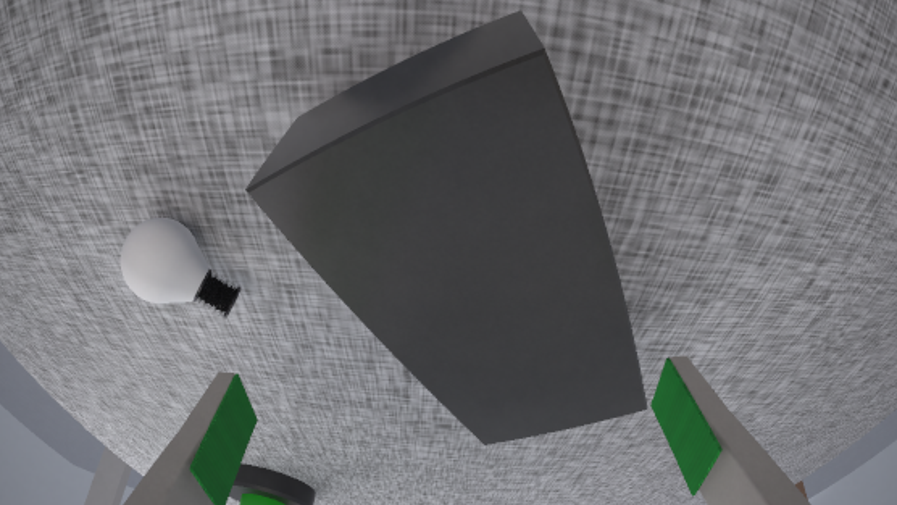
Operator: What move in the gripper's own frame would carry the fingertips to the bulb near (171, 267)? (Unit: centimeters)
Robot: Left by 9.1 centimetres / up by 1.0 centimetres / forward by 4.4 centimetres
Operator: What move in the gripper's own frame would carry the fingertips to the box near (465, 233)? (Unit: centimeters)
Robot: Right by 0.3 centimetres / up by 3.1 centimetres / forward by 1.7 centimetres
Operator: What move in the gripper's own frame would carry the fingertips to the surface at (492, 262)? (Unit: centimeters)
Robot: Right by 0.9 centimetres / up by 2.3 centimetres / forward by 1.9 centimetres
